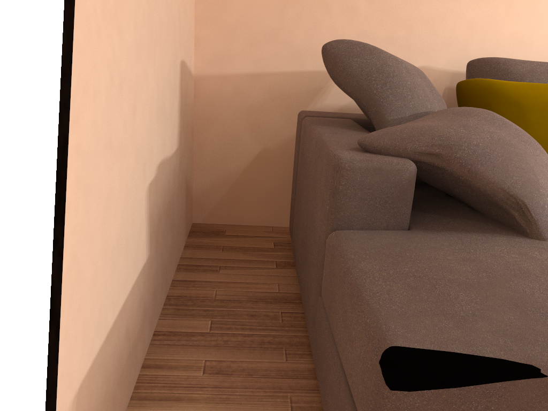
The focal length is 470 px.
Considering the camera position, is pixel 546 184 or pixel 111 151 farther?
pixel 546 184

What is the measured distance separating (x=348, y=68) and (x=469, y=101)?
0.69 meters

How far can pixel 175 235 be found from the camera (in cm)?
225

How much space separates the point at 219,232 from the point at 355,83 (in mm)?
1316

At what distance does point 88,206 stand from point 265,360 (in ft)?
3.13

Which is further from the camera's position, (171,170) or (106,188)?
(171,170)

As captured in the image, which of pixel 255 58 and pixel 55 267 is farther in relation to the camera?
pixel 255 58

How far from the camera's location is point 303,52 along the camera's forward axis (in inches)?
105

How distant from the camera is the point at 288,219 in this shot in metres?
2.98

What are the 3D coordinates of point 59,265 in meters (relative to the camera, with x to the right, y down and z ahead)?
(-0.41, 0.11, 0.90)

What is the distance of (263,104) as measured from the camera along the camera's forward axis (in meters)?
2.76

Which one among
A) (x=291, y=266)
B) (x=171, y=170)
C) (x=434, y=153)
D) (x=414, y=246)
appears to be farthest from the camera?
(x=291, y=266)

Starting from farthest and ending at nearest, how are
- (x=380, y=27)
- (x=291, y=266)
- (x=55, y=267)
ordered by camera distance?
(x=380, y=27) → (x=291, y=266) → (x=55, y=267)

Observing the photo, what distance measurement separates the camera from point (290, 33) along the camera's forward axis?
2.64 metres

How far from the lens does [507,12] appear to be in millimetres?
2658

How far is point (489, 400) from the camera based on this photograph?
0.88 m

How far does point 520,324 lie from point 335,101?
2.01 meters

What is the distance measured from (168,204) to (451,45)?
1844 mm

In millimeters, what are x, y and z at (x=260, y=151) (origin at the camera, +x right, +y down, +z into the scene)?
(-82, -322, 2842)

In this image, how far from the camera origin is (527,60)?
2477mm

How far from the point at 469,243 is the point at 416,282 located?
32cm

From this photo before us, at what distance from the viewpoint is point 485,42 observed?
270cm

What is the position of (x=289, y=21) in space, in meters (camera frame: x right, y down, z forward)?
(0.08, -1.02, 2.62)
